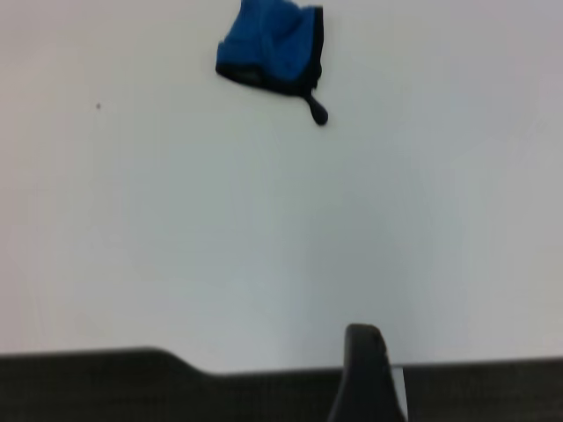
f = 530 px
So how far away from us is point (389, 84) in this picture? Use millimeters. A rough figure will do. 557 mm
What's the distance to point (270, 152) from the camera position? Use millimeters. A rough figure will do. 529 mm
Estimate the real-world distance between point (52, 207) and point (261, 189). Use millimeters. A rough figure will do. 199 mm
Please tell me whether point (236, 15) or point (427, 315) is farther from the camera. point (236, 15)
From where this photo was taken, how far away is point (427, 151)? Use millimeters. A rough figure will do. 526 mm
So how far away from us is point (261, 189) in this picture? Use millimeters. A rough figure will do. 513 mm
